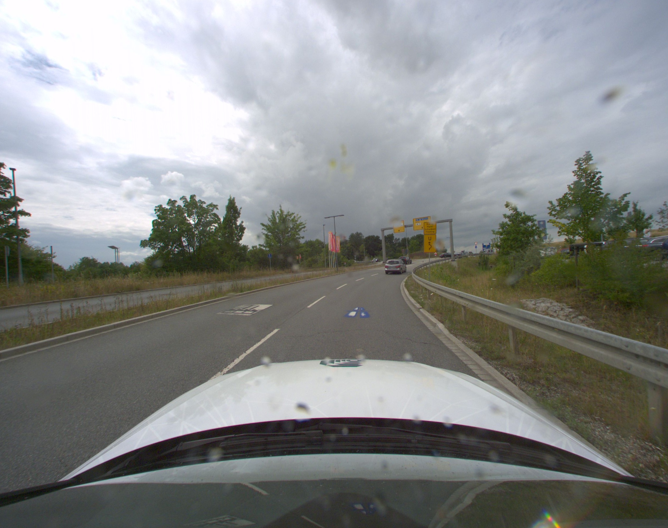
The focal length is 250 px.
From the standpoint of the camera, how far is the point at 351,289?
14.4 metres

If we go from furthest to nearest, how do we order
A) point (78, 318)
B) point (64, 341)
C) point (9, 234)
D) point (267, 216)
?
point (267, 216)
point (9, 234)
point (78, 318)
point (64, 341)

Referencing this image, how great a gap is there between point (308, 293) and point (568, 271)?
39.4 ft

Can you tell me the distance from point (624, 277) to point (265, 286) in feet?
50.8

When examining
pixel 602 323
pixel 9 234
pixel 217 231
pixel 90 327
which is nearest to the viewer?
pixel 90 327

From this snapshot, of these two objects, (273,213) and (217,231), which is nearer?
(217,231)

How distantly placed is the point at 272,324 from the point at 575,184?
12965 millimetres

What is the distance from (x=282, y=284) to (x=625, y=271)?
51.3 feet

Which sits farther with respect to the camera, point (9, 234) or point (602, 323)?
point (9, 234)

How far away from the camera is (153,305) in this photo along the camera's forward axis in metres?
8.92

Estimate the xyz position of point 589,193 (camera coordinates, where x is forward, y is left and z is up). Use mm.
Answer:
(9912, -10055, 2752)

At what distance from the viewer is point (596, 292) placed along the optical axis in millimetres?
9554

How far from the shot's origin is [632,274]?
8186 millimetres

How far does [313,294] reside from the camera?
12.5 meters

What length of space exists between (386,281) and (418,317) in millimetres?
12952

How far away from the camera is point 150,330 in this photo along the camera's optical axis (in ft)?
19.2

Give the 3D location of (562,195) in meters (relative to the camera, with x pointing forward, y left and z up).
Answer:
(10.04, -9.11, 2.70)

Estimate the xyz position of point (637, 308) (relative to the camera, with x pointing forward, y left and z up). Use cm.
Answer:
(814, -981, -141)

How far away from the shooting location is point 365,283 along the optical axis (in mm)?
18723

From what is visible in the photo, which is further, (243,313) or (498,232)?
(498,232)

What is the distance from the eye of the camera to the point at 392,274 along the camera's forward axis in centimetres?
2647

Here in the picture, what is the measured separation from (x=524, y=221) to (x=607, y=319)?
40.1 feet

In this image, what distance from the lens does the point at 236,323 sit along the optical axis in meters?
6.58
